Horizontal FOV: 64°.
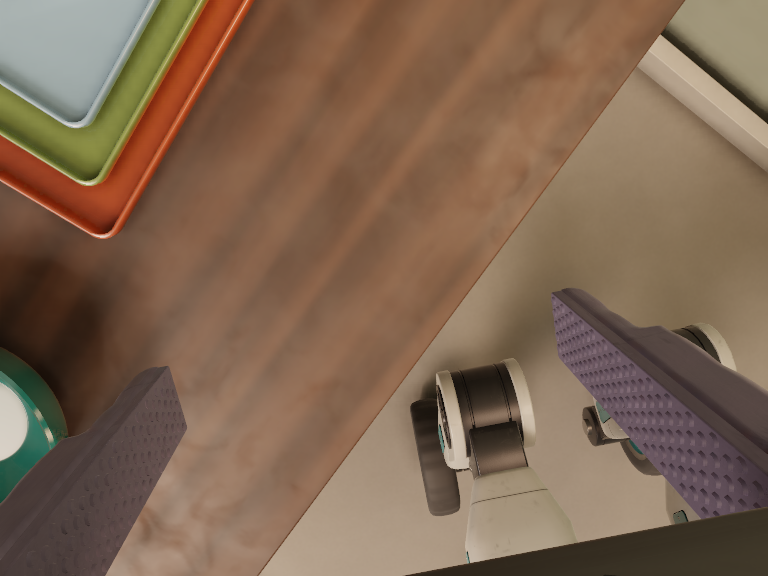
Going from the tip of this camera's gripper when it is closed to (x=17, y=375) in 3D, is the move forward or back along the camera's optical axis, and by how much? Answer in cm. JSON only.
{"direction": "forward", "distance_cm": 13.0}

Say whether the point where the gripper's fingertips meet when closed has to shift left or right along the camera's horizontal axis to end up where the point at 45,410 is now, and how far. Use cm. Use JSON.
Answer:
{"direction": "left", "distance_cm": 18.3}

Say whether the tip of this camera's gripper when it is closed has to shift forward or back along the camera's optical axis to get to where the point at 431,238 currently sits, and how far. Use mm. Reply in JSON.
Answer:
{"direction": "forward", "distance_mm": 173}

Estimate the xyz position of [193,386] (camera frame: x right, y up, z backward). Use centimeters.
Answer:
(-12.4, -6.4, -39.7)

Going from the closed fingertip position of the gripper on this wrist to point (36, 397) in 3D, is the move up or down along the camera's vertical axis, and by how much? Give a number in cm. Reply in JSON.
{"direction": "down", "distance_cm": 3.6}

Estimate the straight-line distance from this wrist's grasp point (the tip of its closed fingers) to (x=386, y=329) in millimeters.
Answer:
187

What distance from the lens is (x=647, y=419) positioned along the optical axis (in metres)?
0.139

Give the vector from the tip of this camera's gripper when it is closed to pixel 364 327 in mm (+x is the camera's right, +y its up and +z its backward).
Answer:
(-7, -1, -186)

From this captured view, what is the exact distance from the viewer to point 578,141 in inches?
14.54

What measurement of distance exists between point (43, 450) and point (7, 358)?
0.249ft

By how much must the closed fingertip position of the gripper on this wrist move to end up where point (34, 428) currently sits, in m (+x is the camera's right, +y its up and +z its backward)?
(-0.216, -0.065, -0.182)

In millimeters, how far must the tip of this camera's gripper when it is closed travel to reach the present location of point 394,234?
181

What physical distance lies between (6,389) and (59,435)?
0.066 metres

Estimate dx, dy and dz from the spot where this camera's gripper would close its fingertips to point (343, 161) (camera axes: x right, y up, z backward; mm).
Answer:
(-18, 100, -159)

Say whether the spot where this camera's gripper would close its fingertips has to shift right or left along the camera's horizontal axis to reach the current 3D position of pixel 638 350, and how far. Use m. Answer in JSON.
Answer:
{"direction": "right", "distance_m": 0.067}

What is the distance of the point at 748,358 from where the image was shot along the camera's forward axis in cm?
122.6

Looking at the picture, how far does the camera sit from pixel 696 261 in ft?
3.836

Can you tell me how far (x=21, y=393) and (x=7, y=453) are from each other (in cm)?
9.6

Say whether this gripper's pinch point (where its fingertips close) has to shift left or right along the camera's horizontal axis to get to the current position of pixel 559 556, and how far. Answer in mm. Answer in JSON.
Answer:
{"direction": "right", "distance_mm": 27}

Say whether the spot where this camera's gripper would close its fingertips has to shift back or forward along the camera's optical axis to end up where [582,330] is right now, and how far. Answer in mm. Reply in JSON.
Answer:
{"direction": "back", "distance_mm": 30}
